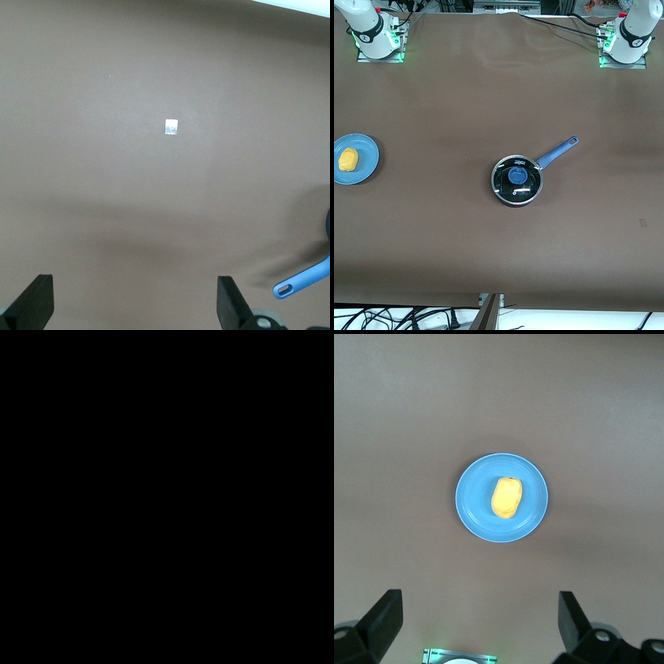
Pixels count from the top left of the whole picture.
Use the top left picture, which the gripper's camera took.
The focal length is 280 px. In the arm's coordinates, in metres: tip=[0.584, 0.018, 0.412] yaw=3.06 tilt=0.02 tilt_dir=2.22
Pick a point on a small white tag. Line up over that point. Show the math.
Small white tag: at (171, 127)
Spot straight below the gripper: (146, 184)
Offset right in the image ≈ 0.056 m
Offset up in the image ≈ 0.117 m
Image right, in the arm's axes = (cos(yaw), sin(yaw)) = (cos(3.06), sin(3.06)) = (-0.997, 0.082)
Image up, in the arm's axes = (-sin(yaw), cos(yaw)) = (-0.082, -0.997)
Move = offset right × image right + offset up × image up = 0.056 × (-0.997, 0.082) + 0.117 × (-0.082, -0.997) = (-0.065, -0.112) m
Goal = tip + move = (0.584, 0.018) + (-0.065, -0.112) = (0.519, -0.094) m
Length of the move = √((-0.065)² + (-0.112)²) = 0.129 m
Already lined up (within 0.02 m)? 0.129 ≥ 0.02, so no
